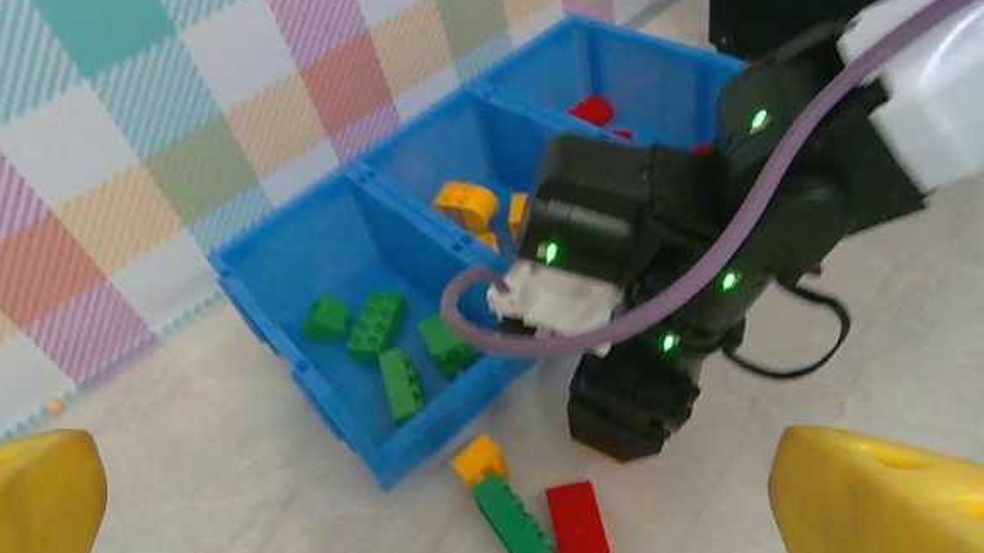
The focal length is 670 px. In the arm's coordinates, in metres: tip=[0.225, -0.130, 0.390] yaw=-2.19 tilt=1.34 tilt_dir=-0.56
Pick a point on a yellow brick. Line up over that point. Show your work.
Yellow brick: pixel (479, 461)
Spot straight below the gripper: below the image
Offset right in the image ≈ -0.056 m
Offset up in the image ≈ 0.197 m
Image right, in the arm's axes = (cos(yaw), sin(yaw)) = (cos(-2.19), sin(-2.19)) = (-0.580, -0.814)
Image up, in the arm's axes = (-sin(yaw), cos(yaw)) = (0.814, -0.580)
Move = offset right × image right + offset up × image up = -0.056 × (-0.580, -0.814) + 0.197 × (0.814, -0.580) = (0.193, -0.069) m
Goal = tip + move = (0.225, -0.130) + (0.193, -0.069) = (0.418, -0.199) m
Distance to move = √(0.193² + (-0.069)²) = 0.205 m
Already lined up (within 0.02 m)? 0.205 ≥ 0.02, so no
